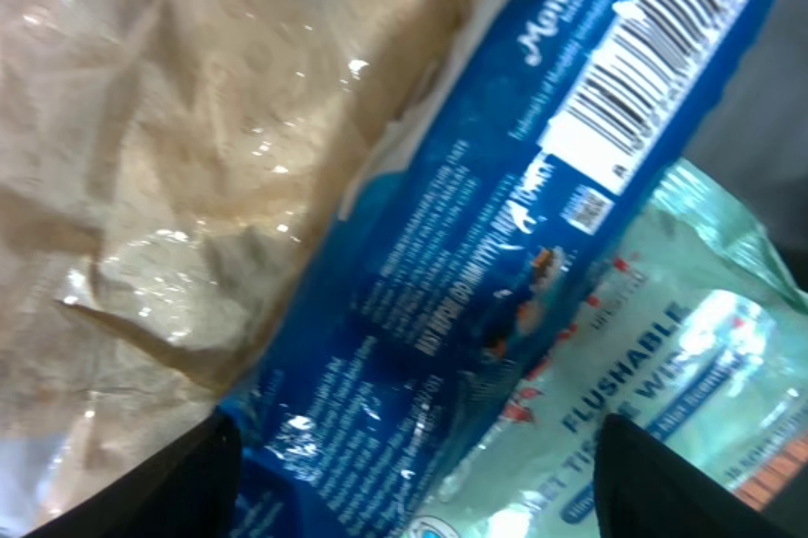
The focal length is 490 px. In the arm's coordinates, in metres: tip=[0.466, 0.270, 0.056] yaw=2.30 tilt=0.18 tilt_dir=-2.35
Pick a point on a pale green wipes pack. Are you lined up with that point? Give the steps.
Pale green wipes pack: pixel (701, 350)
Where the gripper would land: (405, 441)
Gap right in the image ≈ 0.057 m
Gap up in the image ≈ 0.019 m
Image right, in the arm's axes = (cos(yaw), sin(yaw)) = (cos(2.30), sin(2.30)) = (-0.666, 0.746)
Image up, in the arm's axes = (-sin(yaw), cos(yaw)) = (-0.746, -0.666)
Move = gap right × image right + gap up × image up = 0.057 × (-0.666, 0.746) + 0.019 × (-0.746, -0.666) = (-0.052, 0.030) m
New position = tip + move = (0.466, 0.270) + (-0.052, 0.030) = (0.414, 0.300) m
Distance to move = √((-0.052)² + 0.030²) = 0.060 m
Lined up (within 0.02 m)? 0.060 ≥ 0.02, so no
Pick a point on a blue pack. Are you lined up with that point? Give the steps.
Blue pack: pixel (514, 171)
Where the gripper would land: (405, 441)
Gap right in the image ≈ 0.018 m
Gap up in the image ≈ 0.053 m
Image right, in the arm's axes = (cos(yaw), sin(yaw)) = (cos(2.30), sin(2.30)) = (-0.666, 0.746)
Image up, in the arm's axes = (-sin(yaw), cos(yaw)) = (-0.746, -0.666)
Move = gap right × image right + gap up × image up = 0.018 × (-0.666, 0.746) + 0.053 × (-0.746, -0.666) = (-0.052, -0.022) m
New position = tip + move = (0.466, 0.270) + (-0.052, -0.022) = (0.414, 0.248) m
Distance to move = √((-0.052)² + (-0.022)²) = 0.056 m
Lined up (within 0.02 m)? 0.056 ≥ 0.02, so no
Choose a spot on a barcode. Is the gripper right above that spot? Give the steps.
Barcode: pixel (651, 56)
Where the gripper would land: (405, 441)
Gap right in the image ≈ 0.038 m
Gap up in the image ≈ 0.069 m
Image right, in the arm's axes = (cos(yaw), sin(yaw)) = (cos(2.30), sin(2.30)) = (-0.666, 0.746)
Image up, in the arm's axes = (-sin(yaw), cos(yaw)) = (-0.746, -0.666)
Move = gap right × image right + gap up × image up = 0.038 × (-0.666, 0.746) + 0.069 × (-0.746, -0.666) = (-0.077, -0.018) m
New position = tip + move = (0.466, 0.270) + (-0.077, -0.018) = (0.389, 0.252) m
Distance to move = √((-0.077)² + (-0.018)²) = 0.079 m
Lined up (within 0.02 m)? 0.079 ≥ 0.02, so no
